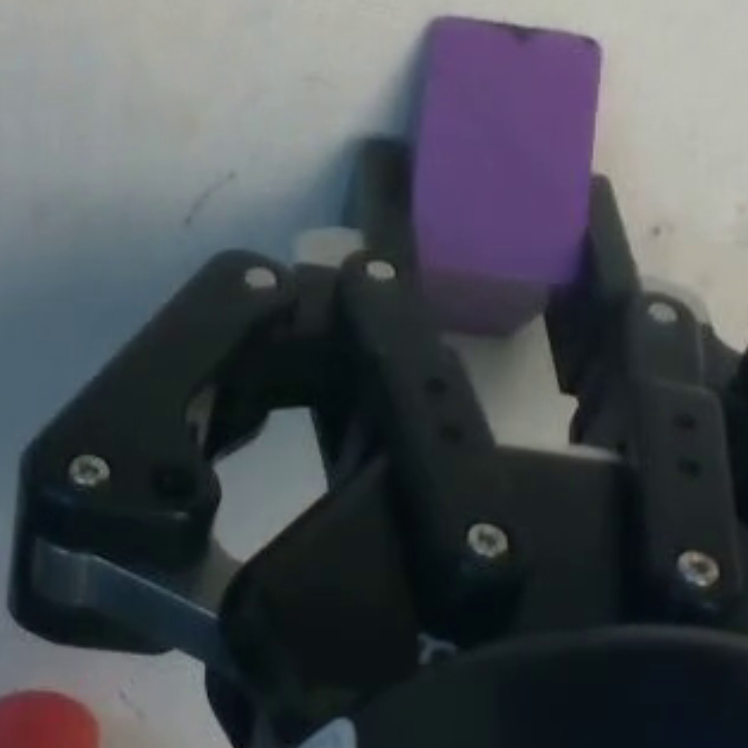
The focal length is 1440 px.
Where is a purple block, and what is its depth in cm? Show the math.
Location: (506, 175)
Endpoints: (412, 171), (590, 186)
Size in the image = √((590 - 412)² + (186 - 171)²) = 179 px
True size ≈ 2.9 cm
Depth = focal length × true size / size in the image = 1440 × 2.9 / 179 = 23.3 cm
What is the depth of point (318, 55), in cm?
23.6
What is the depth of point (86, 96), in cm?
23.7
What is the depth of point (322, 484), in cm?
29.1
